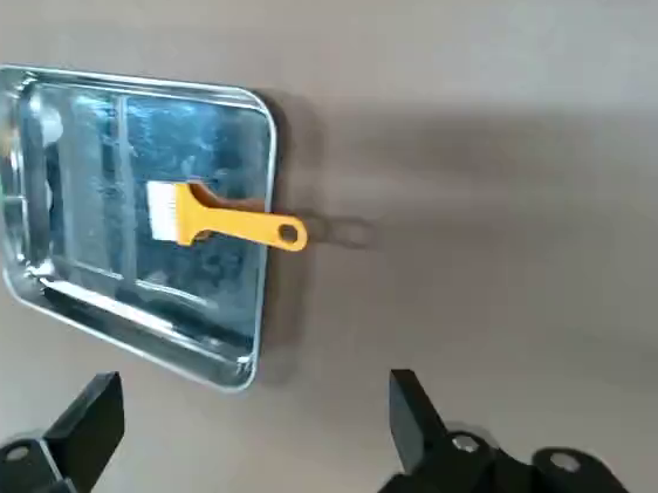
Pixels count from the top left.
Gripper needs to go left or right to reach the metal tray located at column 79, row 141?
left
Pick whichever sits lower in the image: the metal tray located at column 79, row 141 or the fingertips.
the fingertips
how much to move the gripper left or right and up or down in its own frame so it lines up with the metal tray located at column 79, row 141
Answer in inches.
left: 6.2, then up: 3.5
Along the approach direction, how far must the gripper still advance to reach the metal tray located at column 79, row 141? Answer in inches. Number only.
8.5
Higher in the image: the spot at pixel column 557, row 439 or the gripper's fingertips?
the gripper's fingertips
